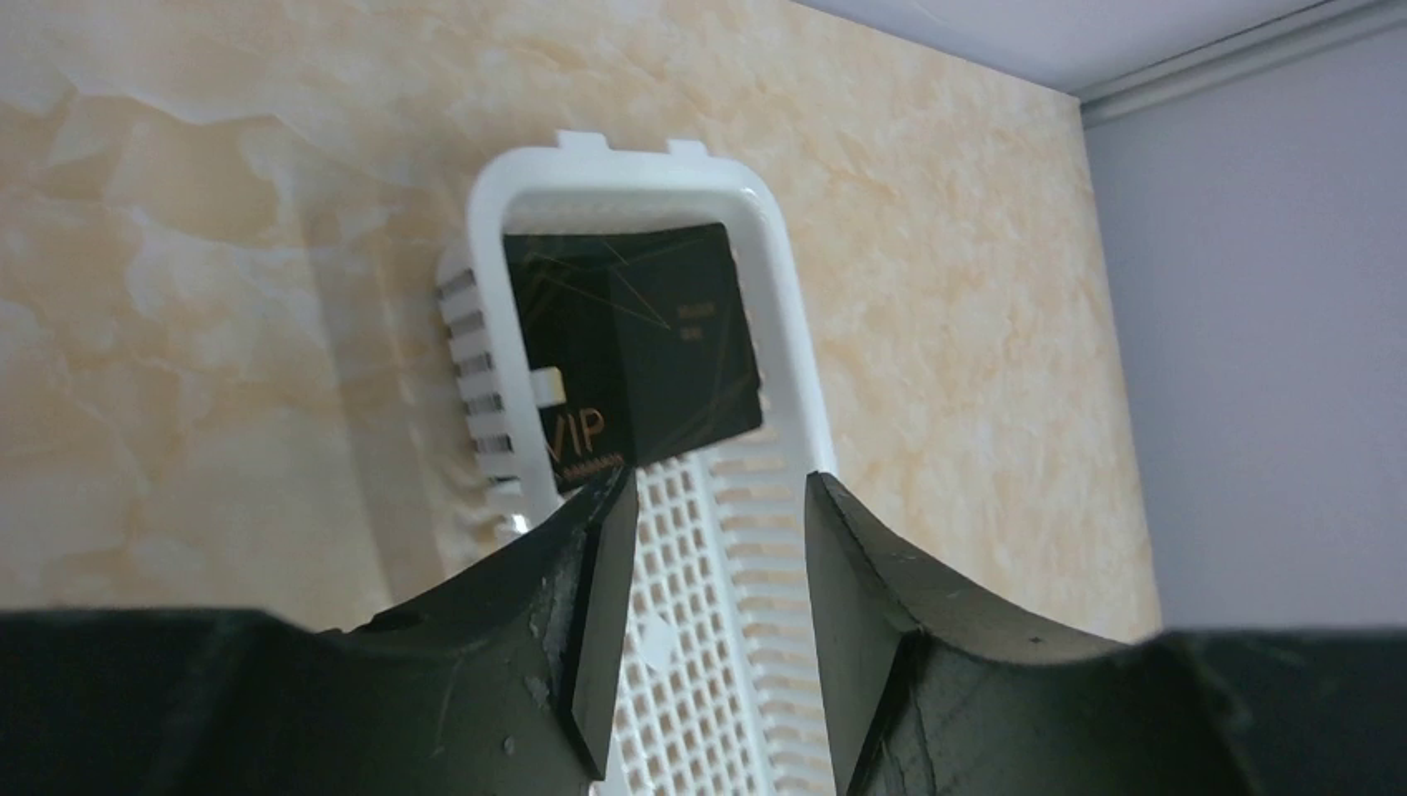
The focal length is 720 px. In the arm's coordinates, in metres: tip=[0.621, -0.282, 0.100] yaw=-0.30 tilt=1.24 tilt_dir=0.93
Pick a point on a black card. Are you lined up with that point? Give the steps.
Black card: at (639, 357)
Spot straight below the gripper: (536, 508)
Error right in the picture ≈ 0.011 m
Error up in the picture ≈ 0.039 m
Picture right, in the arm's axes = (cos(yaw), sin(yaw)) = (cos(-0.30), sin(-0.30)) = (0.955, -0.296)
Picture up, in the arm's axes = (-sin(yaw), cos(yaw)) = (0.296, 0.955)
Move = error right × picture right + error up × picture up = 0.011 × (0.955, -0.296) + 0.039 × (0.296, 0.955) = (0.022, 0.034) m
Target = tip + move = (0.621, -0.282) + (0.022, 0.034) = (0.643, -0.248) m
Length of the move = √(0.022² + 0.034²) = 0.040 m
Lined up (within 0.02 m)? 0.040 ≥ 0.02, so no
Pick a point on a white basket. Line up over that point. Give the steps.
White basket: at (780, 299)
Spot straight below the gripper: (536, 508)
Error right in the picture ≈ 0.053 m
Error up in the picture ≈ 0.063 m
Picture right, in the arm's axes = (cos(yaw), sin(yaw)) = (cos(-0.30), sin(-0.30)) = (0.955, -0.296)
Picture up, in the arm's axes = (-sin(yaw), cos(yaw)) = (0.296, 0.955)
Move = error right × picture right + error up × picture up = 0.053 × (0.955, -0.296) + 0.063 × (0.296, 0.955) = (0.069, 0.044) m
Target = tip + move = (0.621, -0.282) + (0.069, 0.044) = (0.690, -0.238) m
Length of the move = √(0.069² + 0.044²) = 0.082 m
Lined up before moving (within 0.02 m)? 0.082 ≥ 0.02, so no
